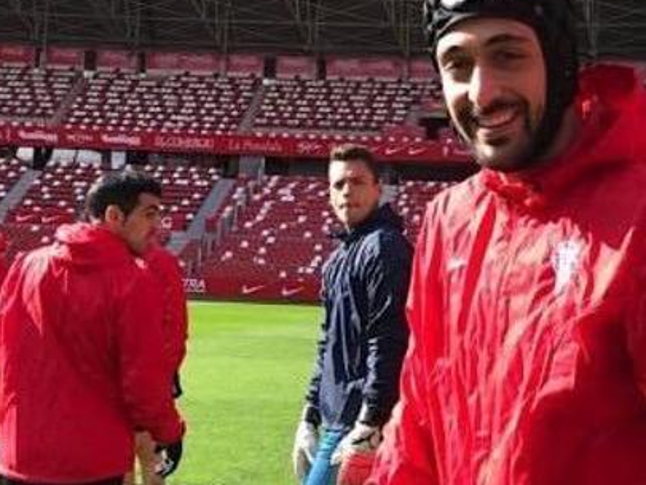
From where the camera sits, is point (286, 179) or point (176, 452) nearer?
point (176, 452)

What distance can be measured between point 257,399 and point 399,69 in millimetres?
38464

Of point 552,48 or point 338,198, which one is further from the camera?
point 338,198

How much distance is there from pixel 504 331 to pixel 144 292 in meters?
2.63

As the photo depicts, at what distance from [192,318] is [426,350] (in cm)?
2627

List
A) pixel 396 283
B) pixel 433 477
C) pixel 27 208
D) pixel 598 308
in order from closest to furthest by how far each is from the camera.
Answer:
pixel 598 308 → pixel 433 477 → pixel 396 283 → pixel 27 208

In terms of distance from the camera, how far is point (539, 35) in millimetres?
1746

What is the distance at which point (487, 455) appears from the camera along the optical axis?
5.66 feet

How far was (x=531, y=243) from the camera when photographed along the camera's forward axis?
1.72m

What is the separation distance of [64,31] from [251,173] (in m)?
12.0

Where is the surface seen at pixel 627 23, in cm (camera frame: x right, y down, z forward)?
(1278, -925, 4393)

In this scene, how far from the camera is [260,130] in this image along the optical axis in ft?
160

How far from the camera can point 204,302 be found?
1416 inches

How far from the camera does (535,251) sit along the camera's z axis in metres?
1.70

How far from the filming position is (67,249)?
4.15m

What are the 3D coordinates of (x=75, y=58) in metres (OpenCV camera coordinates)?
(-11.76, -8.85, 53.32)

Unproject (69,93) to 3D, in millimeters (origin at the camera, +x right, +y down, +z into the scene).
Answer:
(-11741, -6976, 51931)

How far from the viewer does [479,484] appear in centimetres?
174

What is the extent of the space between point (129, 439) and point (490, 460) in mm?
2786

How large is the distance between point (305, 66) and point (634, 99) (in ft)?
165

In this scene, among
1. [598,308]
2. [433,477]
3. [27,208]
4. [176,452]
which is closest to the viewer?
[598,308]

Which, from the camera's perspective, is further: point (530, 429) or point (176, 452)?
point (176, 452)

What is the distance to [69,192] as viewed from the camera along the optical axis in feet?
156
